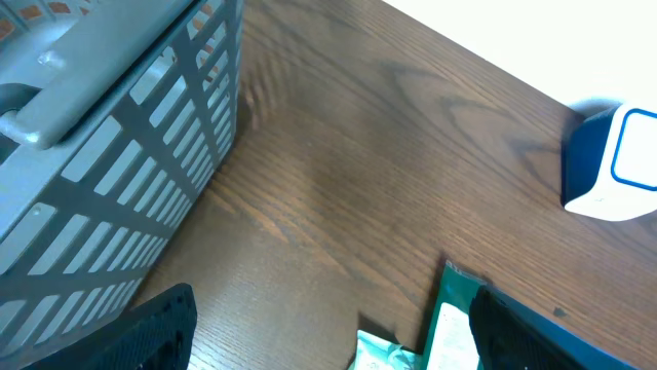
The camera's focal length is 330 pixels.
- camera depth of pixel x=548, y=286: 390 millimeters
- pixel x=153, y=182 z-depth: 180 millimeters
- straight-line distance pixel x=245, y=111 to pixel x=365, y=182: 160 millimeters
